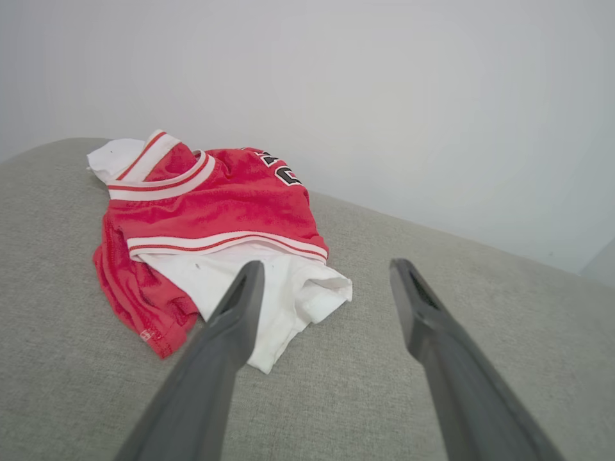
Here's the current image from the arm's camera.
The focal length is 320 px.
Which one is deeper in the image, the spot at (x=409, y=381) or the spot at (x=221, y=164)? Answer: the spot at (x=221, y=164)
What's the distance from my viewpoint to the spot at (x=167, y=360)? Roughly is fine. Don't use digits. Answer: two hundred eight millimetres
What's the depth of the spot at (x=523, y=278) in this frame? Roughly is fine. Don't use digits. Answer: three hundred forty-nine millimetres
Estimate the distance that separates the spot at (x=167, y=360) and the spot at (x=573, y=16). Roughly is fine. Don't use digits. Answer: six hundred ninety-seven millimetres
